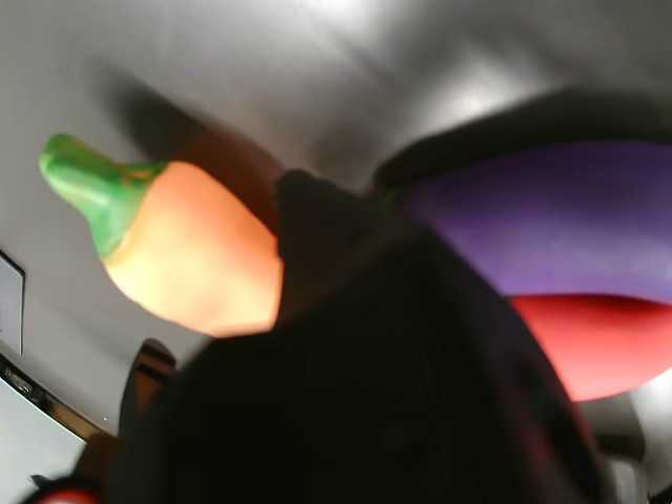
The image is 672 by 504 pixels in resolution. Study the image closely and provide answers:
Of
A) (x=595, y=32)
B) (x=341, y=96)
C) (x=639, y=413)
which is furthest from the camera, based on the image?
(x=639, y=413)

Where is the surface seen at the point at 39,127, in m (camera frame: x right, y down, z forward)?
(-0.113, -0.051, 0.142)

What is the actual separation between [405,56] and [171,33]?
0.215 ft

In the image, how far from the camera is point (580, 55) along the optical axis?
3.44 inches

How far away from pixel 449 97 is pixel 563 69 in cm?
3.2

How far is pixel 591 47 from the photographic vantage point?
0.085 meters

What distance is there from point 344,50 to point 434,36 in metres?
0.023

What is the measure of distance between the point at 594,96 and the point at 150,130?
0.133 meters

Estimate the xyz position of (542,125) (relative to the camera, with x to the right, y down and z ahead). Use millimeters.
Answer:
(57, -34, 103)

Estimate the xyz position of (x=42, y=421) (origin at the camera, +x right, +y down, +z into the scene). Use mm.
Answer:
(-313, 185, 387)

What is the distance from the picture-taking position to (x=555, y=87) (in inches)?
3.75

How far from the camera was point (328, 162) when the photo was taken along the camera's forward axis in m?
0.128

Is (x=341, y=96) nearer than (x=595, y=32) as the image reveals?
No

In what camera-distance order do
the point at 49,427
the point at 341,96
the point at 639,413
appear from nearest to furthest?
1. the point at 341,96
2. the point at 639,413
3. the point at 49,427

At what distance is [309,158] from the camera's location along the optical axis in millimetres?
129

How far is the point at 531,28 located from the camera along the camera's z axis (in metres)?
0.087

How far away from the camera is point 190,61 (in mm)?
115

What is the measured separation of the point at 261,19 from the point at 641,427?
27.4cm

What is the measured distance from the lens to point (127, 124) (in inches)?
5.28

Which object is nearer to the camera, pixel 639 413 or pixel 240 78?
pixel 240 78

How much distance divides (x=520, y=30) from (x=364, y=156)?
2.24 inches

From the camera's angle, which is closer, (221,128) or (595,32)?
(595,32)

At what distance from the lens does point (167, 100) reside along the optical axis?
4.92 inches
